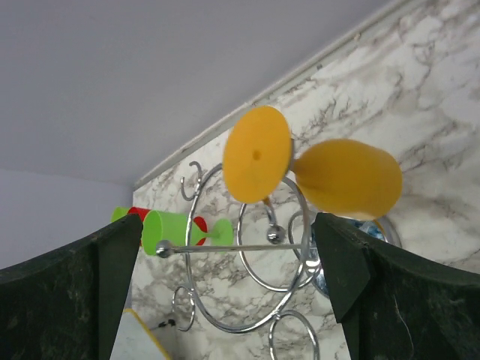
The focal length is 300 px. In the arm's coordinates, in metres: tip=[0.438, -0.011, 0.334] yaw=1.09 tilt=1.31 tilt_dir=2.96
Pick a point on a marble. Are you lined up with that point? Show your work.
Marble: at (402, 94)
Going straight down, the gripper lands at: (428, 245)
Offset right in the picture ~ 0.006 m, ignoring height (the point only appears left of the landing spot because of the viewpoint)
Offset up in the picture ~ 0.205 m
Picture right, in the arm's axes = (cos(yaw), sin(yaw)) = (cos(1.09), sin(1.09)) = (0.462, 0.887)
Picture up, in the arm's axes = (-sin(yaw), cos(yaw)) = (-0.887, 0.462)
Move = offset right * picture right + offset up * picture up = 0.006 * (0.462, 0.887) + 0.205 * (-0.887, 0.462) = (-0.179, 0.100) m
Goal = tip + move = (0.438, -0.011) + (-0.179, 0.100) = (0.259, 0.089) m
Distance to move = sqrt((-0.179)**2 + 0.100**2) = 0.205 m
Lined up (within 0.02 m)? 0.205 >= 0.02, so no
